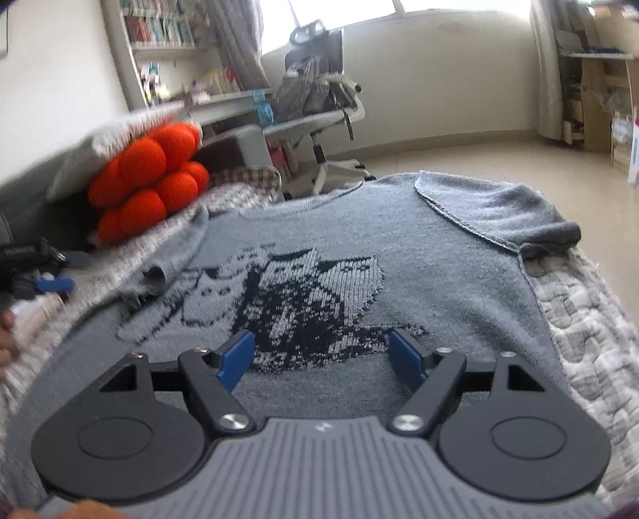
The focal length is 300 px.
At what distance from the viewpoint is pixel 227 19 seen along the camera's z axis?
1598mm

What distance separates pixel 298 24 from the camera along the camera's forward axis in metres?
1.755

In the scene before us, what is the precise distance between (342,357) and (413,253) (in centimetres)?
10.5

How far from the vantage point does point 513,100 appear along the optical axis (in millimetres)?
1660

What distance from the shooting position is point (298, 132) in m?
1.432

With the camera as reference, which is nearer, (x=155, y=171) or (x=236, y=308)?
(x=236, y=308)

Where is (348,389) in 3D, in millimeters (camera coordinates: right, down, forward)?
(14, 63, 140)

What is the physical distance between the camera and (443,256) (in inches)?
8.09

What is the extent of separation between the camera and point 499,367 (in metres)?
0.078

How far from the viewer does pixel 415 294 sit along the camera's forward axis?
184mm

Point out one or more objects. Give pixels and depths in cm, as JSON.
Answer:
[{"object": "office chair", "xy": [334, 53], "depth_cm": 141.4}, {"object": "grey knitted sweater", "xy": [359, 248], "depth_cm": 25.3}]

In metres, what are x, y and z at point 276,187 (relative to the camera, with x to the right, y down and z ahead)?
(-0.124, -0.220, 0.814)

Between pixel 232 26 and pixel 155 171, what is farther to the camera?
pixel 232 26

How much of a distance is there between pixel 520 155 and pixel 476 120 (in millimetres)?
518

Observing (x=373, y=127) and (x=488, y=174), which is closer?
(x=488, y=174)

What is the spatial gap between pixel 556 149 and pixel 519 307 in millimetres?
2210

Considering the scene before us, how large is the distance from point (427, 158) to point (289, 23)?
1.532m

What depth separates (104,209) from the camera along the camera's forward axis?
0.674 meters
